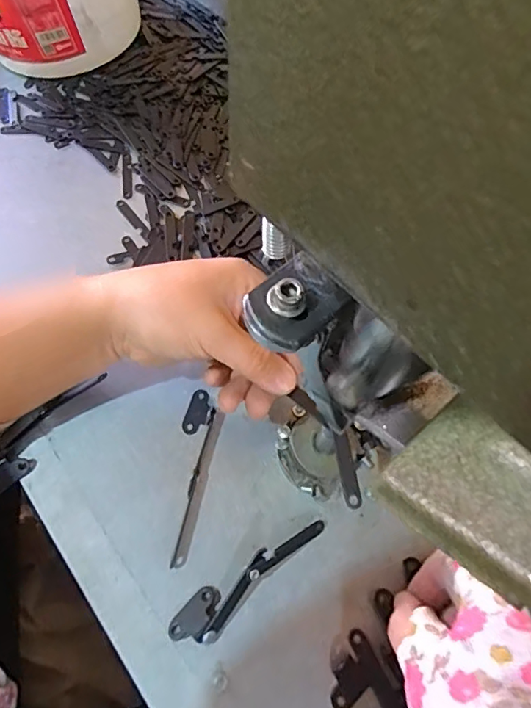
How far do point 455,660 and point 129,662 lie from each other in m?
0.161

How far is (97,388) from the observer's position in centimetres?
32.4

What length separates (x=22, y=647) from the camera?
0.515m

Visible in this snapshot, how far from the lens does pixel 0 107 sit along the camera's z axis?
16.60 inches

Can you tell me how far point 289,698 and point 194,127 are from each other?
0.409 metres

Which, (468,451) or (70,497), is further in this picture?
(70,497)

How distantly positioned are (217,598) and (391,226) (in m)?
0.264

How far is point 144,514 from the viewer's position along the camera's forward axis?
30.2 centimetres

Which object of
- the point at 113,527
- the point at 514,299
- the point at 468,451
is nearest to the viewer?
the point at 514,299

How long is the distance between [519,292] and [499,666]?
18.6 centimetres

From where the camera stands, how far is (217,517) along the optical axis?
0.304 m

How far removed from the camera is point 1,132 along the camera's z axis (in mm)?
412

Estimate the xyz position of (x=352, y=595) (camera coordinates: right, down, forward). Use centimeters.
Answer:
(4.5, 12.6, 29.6)

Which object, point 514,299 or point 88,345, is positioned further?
point 88,345

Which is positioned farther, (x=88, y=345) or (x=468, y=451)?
(x=88, y=345)

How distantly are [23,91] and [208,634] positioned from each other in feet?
1.567

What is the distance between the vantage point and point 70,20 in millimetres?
392

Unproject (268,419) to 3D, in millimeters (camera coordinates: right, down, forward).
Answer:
(0, 38, 326)

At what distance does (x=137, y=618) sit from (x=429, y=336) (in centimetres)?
26.2

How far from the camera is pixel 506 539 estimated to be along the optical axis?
0.386ft

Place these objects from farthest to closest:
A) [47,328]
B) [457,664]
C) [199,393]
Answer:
[199,393], [47,328], [457,664]

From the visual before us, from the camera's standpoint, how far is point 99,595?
287 millimetres

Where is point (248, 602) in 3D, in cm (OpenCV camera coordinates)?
(-1.1, 12.8, 28.9)
